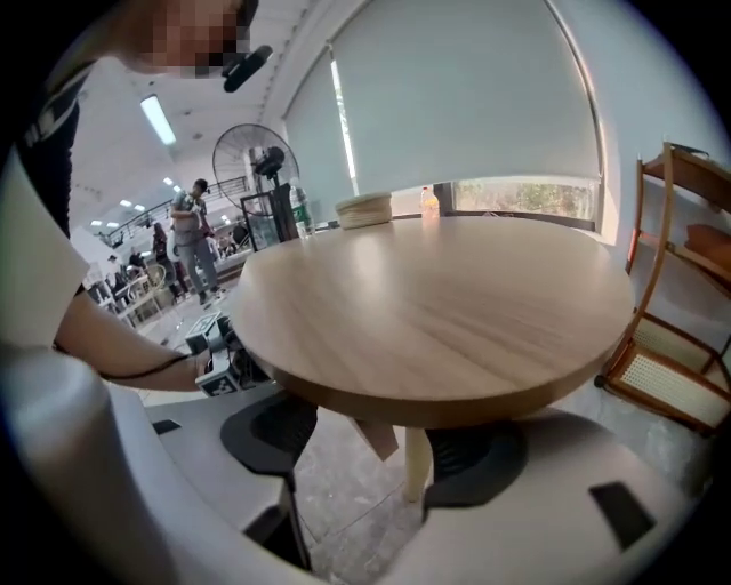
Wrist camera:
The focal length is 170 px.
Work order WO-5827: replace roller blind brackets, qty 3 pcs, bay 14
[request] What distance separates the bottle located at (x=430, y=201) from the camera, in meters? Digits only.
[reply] 0.99
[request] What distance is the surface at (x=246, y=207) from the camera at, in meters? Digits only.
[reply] 2.01
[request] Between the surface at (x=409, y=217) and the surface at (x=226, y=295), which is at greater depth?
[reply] surface at (x=226, y=295)
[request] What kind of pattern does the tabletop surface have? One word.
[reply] Woodgrain
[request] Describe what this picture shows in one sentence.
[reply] A fisheye view of a round wooden table by a window with a lowered blind, with a person close by on the left and more people in a large room behind.
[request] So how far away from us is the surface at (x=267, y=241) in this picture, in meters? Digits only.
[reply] 2.43
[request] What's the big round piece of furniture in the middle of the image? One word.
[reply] Table
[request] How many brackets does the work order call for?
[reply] 3 pcs
